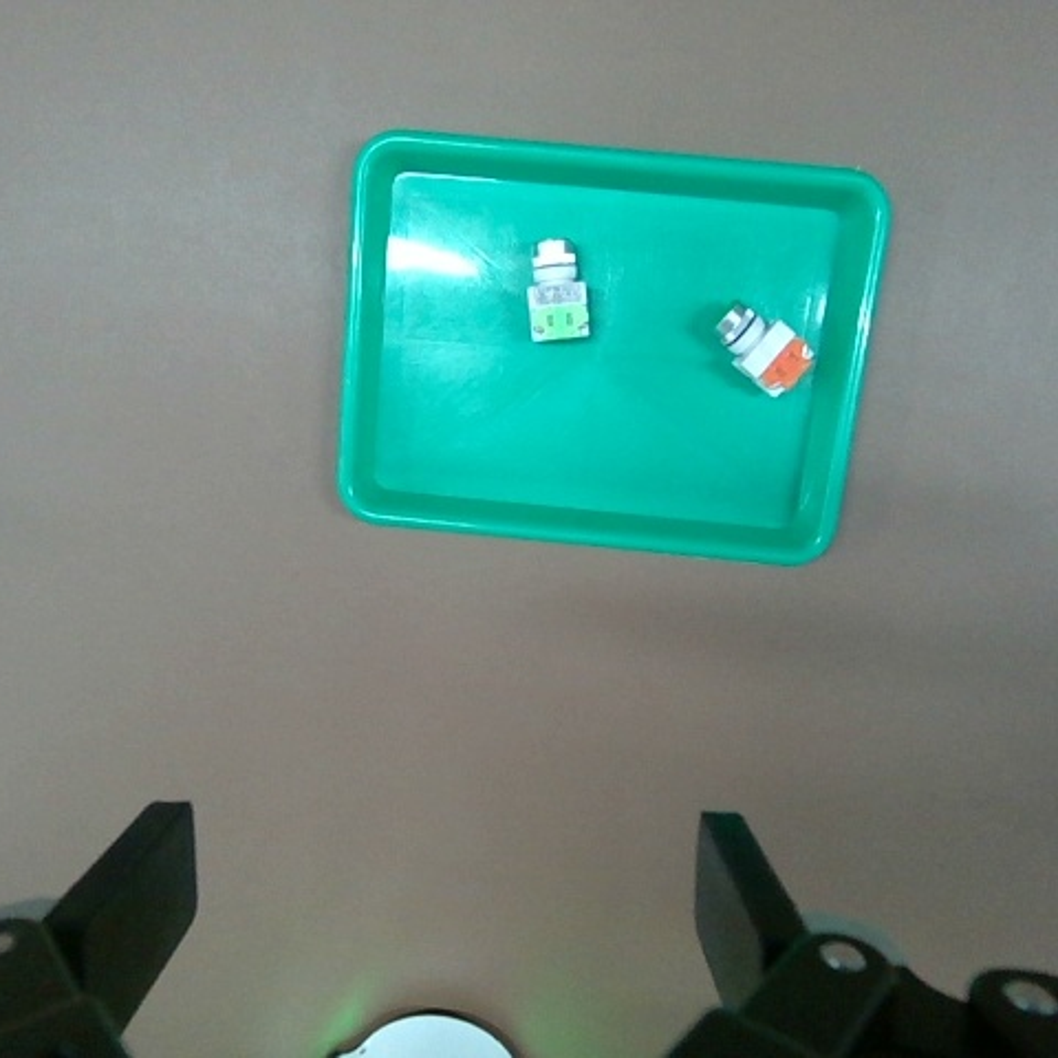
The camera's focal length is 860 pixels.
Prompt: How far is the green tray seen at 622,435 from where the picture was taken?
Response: 59.0 centimetres.

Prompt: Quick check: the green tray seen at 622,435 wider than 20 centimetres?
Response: Yes.

